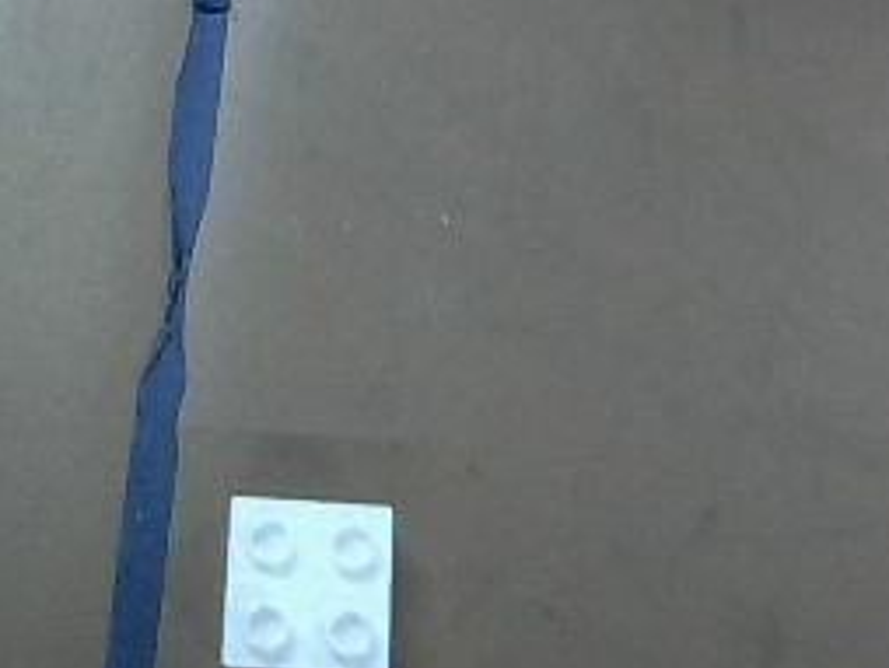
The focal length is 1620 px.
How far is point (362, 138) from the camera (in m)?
0.36
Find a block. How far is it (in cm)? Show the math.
Location: (309, 564)
Edges: (229, 583), (390, 592)
Size in the image = sqrt((390 - 229)^2 + (592 - 583)^2) = 161 px
Real size ≈ 3.1 cm
Distance from the camera = focal length * real size / size in the image = 1620 * 3.1 / 161 = 31.2 cm
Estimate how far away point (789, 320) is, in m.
0.34
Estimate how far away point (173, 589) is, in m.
0.33
